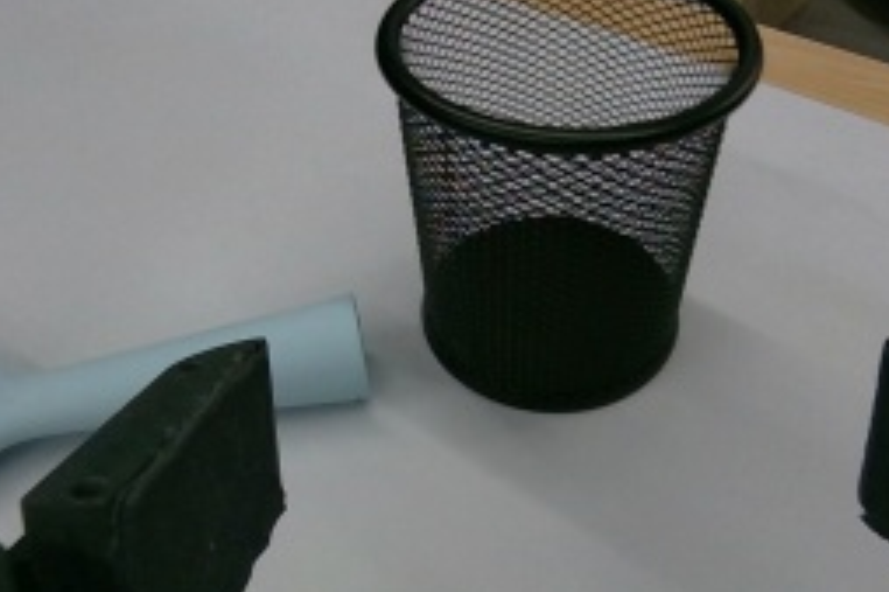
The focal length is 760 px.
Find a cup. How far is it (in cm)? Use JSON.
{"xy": [568, 176], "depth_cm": 16.3}
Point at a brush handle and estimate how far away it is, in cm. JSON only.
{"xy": [316, 355], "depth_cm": 21.1}
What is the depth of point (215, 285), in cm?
25.9
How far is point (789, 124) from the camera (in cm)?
32.7
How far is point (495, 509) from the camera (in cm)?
20.4
